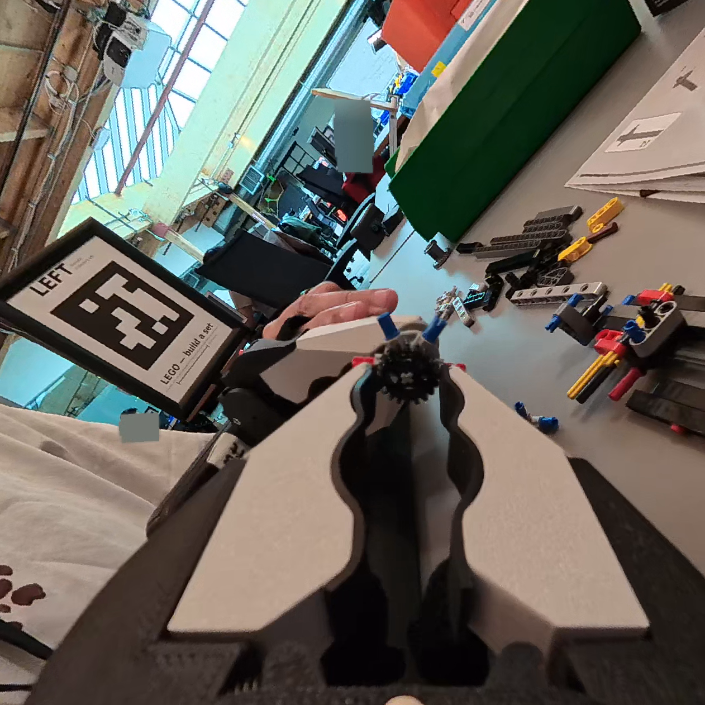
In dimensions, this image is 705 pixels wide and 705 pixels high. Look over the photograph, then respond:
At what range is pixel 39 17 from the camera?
15.081 ft

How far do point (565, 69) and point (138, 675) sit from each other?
1.879 ft

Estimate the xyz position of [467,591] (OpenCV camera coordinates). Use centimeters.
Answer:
(1.8, 3.7, 6.4)

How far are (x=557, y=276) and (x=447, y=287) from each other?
7.70 inches

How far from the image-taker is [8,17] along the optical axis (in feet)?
14.22

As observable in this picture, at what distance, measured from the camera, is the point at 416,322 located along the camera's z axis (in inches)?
7.63

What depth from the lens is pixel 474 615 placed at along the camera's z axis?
2.55 inches

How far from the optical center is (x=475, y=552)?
0.07 meters

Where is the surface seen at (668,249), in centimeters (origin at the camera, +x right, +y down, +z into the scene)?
(16.9, -5.4, 22.6)

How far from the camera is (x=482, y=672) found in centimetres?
15.9

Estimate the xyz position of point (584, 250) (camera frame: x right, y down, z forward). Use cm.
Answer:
(15.6, -6.6, 29.1)

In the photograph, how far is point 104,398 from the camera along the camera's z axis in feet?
16.93

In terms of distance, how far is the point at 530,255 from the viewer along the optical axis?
34.5cm

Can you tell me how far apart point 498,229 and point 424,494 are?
0.978 ft

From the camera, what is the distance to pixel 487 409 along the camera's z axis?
0.10 m

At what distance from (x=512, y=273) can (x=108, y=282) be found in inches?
28.09
